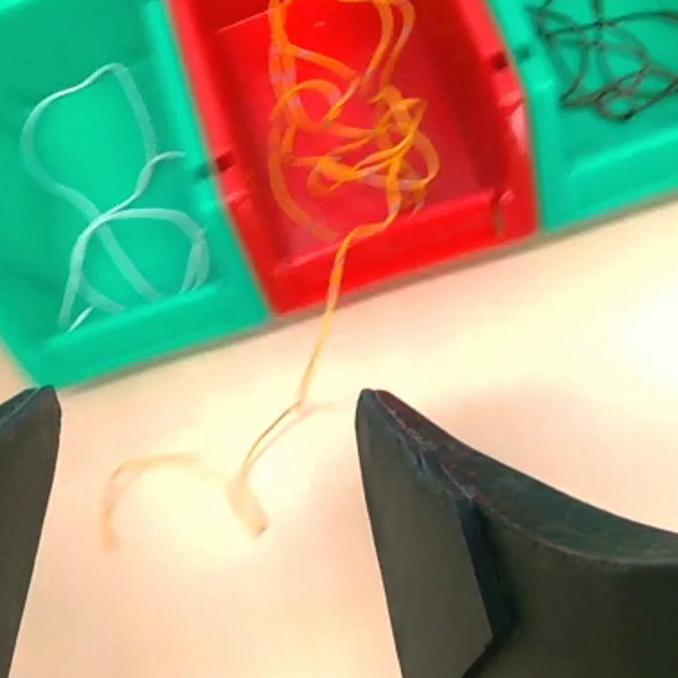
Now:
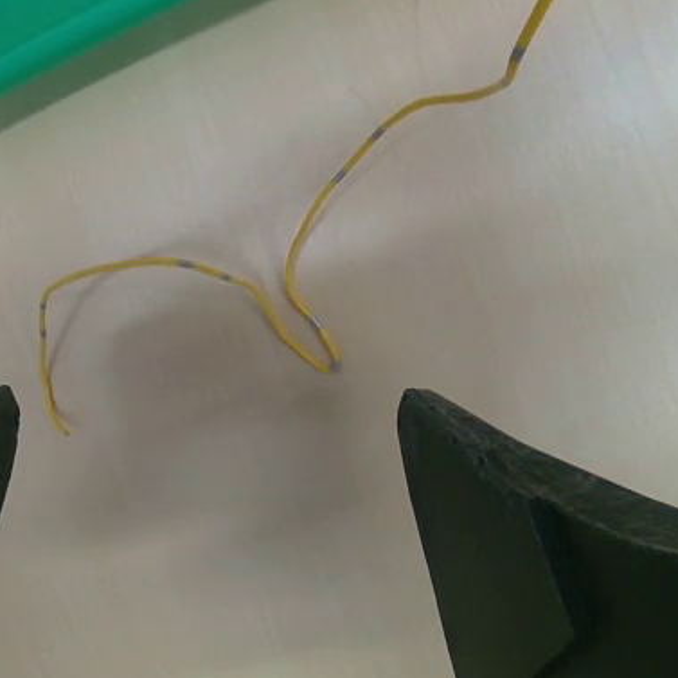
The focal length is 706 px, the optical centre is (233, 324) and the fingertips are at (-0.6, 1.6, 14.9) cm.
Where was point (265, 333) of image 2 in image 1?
[228, 507]
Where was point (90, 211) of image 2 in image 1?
[147, 430]
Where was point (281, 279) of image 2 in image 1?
[239, 479]
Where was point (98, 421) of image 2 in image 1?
[133, 546]
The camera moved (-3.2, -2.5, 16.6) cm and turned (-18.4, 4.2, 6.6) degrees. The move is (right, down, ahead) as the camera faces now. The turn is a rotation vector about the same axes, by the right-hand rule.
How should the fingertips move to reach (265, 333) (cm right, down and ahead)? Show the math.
In image 1: (228, 507)
Lens distortion: small
Corrected for the turn = (228, 507) rotated by (18.4, -4.2, -6.6) degrees = (184, 279)
Shift in x = 184 - 265 = -81 px
Pixels from centre = 184 - 233 = -49 px
Depth = (focal length · move right - pixels from centre · move ahead) / shift = (706 · (-3.2) - (-49) · 16.6) / (-81) = (-2259.2 - (-813.4)) / (-81) = -1445.8 / (-81) = 17.8 cm
Right of the camera = (x - centre x) · depth / focal length = (265 - 233) · 17.8 / 706 = 0.8 cm
Down from the camera = (y - centre y) · depth / focal length = (333 - 324) · 17.8 / 706 = 0.2 cm
Offset = (right, down, depth) - fingertips = (0.8, 0.2, 17.8) - (-0.6, 1.6, 14.9) = (1.4, -1.4, 2.9) cm
Between the fingers? no
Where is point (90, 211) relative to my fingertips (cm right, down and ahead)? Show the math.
In image 1: (147, 430)
Lens distortion: small
Corrected for the turn = (147, 430) rotated by (18.4, -4.2, -6.6) degrees = (93, 214)
Shift in x = 93 - 90 = 3 px, too small to triangulate
Depth by eye ≈ 18.7 cm
Right of the camera = (x - centre x) · depth / focal length = (90 - 233) · 18.7 / 706 = -3.8 cm
Down from the camera = (y - centre y) · depth / focal length = (211 - 324) · 18.7 / 706 = -3.0 cm
Offset = (right, down, depth) - fingertips = (-3.8, -3.0, 18.7) - (-0.6, 1.6, 14.9) = (-3.2, -4.6, 3.8) cm
Between the fingers? no
